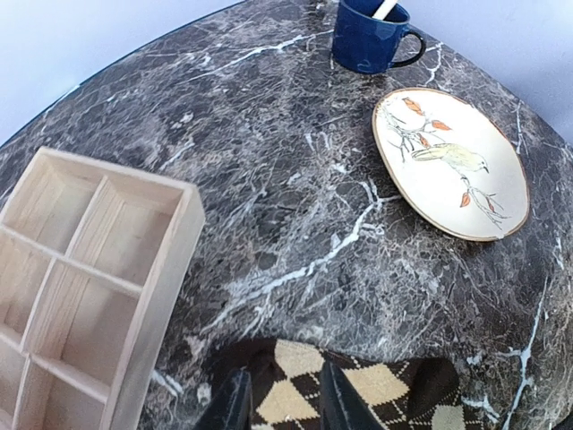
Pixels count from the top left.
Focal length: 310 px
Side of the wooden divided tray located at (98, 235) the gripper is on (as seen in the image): right
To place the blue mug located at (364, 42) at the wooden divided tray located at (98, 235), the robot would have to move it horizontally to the left in the image.
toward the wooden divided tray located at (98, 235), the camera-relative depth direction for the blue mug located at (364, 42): closer
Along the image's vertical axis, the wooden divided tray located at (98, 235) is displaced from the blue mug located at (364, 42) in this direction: down.
